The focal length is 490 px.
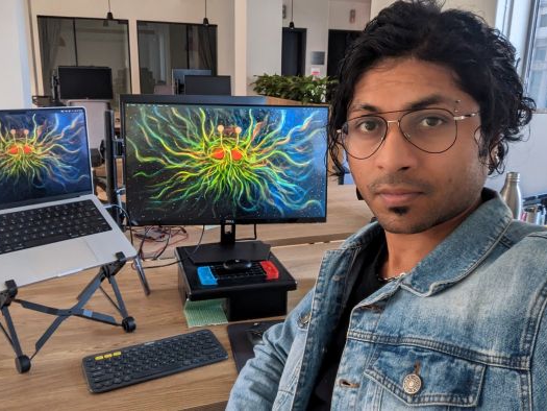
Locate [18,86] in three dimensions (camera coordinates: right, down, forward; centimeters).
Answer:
(-186, -87, 361)

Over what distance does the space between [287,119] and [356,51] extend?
53 centimetres

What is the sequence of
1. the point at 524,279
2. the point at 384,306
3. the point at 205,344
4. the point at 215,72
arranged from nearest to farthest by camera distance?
the point at 524,279, the point at 384,306, the point at 205,344, the point at 215,72

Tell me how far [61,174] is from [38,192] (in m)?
0.08

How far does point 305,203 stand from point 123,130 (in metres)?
0.57

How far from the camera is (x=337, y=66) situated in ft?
3.48

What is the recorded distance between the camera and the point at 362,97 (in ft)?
3.05

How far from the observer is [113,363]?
1.14 m

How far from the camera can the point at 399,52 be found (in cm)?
90

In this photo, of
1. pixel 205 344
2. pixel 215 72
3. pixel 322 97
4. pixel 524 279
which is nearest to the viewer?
pixel 524 279

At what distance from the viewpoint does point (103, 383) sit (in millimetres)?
1072

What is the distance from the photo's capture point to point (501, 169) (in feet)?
3.52

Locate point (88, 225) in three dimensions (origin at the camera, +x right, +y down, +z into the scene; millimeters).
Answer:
(-497, 54, 1326)

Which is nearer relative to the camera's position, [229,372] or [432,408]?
[432,408]

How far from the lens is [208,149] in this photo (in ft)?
4.70

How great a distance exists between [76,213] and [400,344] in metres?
0.95

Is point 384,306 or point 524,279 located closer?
point 524,279

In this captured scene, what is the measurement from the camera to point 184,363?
1.16 meters

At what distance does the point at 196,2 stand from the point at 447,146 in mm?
8166

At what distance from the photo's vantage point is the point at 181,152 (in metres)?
1.42

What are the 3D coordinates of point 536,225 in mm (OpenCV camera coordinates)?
(439, 34, 824)

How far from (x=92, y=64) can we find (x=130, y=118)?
7.67 m

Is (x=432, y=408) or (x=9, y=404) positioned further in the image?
(x=9, y=404)
